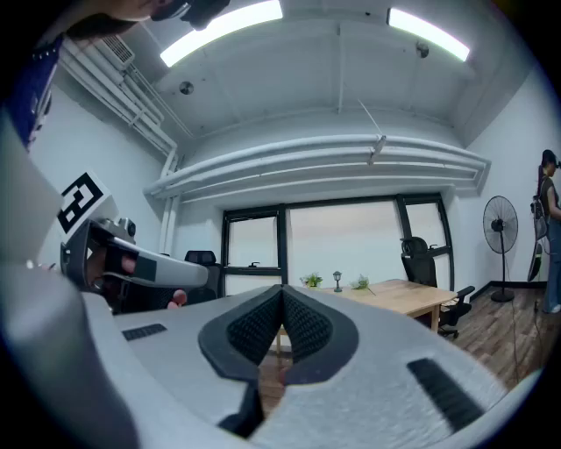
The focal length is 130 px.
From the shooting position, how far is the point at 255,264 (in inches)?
68.70

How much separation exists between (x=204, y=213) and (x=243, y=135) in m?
1.337

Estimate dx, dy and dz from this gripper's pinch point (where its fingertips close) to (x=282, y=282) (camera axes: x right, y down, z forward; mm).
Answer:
(6, 702, 1424)

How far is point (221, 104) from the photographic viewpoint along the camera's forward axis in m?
1.537

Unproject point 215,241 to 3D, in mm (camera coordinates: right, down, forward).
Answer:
(-941, 281, 1706)

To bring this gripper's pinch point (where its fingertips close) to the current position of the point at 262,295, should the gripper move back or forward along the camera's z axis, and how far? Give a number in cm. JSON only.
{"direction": "back", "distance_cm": 1.9}

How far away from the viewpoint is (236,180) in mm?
1581

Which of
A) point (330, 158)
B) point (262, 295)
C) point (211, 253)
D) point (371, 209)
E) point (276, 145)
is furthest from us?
point (371, 209)

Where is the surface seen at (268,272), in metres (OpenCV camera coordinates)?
(-0.181, 0.654, 1.623)

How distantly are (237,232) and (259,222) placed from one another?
37.9 cm

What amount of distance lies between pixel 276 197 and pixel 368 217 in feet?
4.122

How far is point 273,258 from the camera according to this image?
171.0 cm

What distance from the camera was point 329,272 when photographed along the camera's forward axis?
153.0 centimetres

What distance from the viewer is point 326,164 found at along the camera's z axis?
4.192ft

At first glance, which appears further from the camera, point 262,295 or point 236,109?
point 236,109

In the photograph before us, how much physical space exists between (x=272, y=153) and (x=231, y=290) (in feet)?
5.966

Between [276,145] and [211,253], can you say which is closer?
[276,145]

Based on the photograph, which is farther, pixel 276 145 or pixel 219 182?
pixel 219 182

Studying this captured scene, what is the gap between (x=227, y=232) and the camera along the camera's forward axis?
1901 mm

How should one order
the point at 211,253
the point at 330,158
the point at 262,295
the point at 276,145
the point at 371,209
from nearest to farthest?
1. the point at 262,295
2. the point at 276,145
3. the point at 330,158
4. the point at 211,253
5. the point at 371,209

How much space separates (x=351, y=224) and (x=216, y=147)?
2.358 meters

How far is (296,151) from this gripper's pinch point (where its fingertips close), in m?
1.209

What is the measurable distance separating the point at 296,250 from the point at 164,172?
7.256ft

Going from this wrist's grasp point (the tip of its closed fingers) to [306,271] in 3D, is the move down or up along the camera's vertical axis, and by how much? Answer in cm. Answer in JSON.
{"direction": "down", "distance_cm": 58.0}

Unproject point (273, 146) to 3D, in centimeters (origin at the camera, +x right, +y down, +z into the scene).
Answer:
(-8.6, -66.1, 107.4)

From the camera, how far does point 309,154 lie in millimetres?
1204

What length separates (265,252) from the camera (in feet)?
5.763
